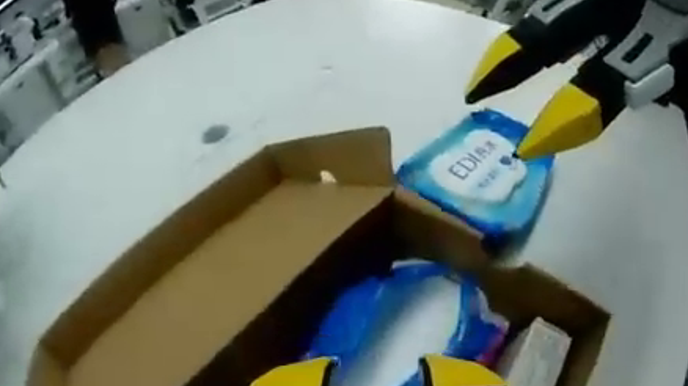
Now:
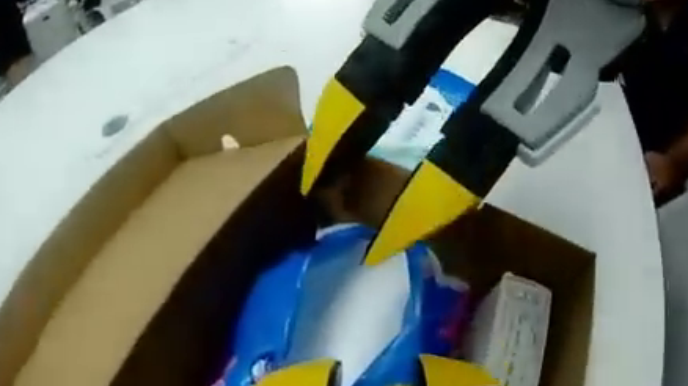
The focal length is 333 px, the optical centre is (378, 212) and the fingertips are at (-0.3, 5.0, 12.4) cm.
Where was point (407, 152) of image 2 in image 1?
[477, 202]
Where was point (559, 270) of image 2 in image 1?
[580, 323]
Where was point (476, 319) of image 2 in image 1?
[507, 351]
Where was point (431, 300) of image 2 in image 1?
[473, 331]
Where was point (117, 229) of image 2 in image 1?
[214, 233]
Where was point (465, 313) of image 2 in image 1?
[501, 345]
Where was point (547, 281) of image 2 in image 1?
[569, 330]
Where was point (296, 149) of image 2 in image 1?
[386, 198]
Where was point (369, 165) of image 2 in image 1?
[444, 214]
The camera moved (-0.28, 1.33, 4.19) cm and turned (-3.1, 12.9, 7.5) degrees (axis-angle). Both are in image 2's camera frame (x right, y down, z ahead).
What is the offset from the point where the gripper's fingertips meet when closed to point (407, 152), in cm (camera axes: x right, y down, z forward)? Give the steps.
In image 1: (477, 202)
Lens distortion: small
Without the rotation = (477, 202) rotated by (3.1, -12.9, -7.5) degrees = (396, 177)
Disparity in y = 177 − 152 = 25 px
Pixels from centre = 177 − 212 = -35 px
Depth = (focal length × move down − pixels from centre × move ahead) ÷ disparity = (333 × 1.33 − (-35) × 4.19) ÷ 25 = (442.89 − (-146.65)) ÷ 25 = 589.54 ÷ 25 = 23.6 cm
Right of the camera = (x − centre x) × depth ÷ focal length = (407 − 378) × 23.6 ÷ 333 = 2.1 cm
Down from the camera = (y − centre y) × depth ÷ focal length = (152 − 212) × 23.6 ÷ 333 = -4.3 cm
From the fingertips = (right, down, depth) − fingertips = (2.1, -4.3, 23.6) − (-0.3, 5.0, 12.4) = (2.4, -9.3, 11.2) cm
Between the fingers? no
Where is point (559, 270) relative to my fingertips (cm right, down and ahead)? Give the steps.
In image 1: (580, 323)
Lens distortion: too large to triangulate
Depth by eye ≈ 14.1 cm
Right of the camera ≈ 8.7 cm
Down from the camera ≈ 2.8 cm
From the fingertips = (right, down, depth) − fingertips = (8.7, 2.8, 14.1) − (-0.3, 5.0, 12.4) = (9.0, -2.2, 1.7) cm
Between the fingers? no
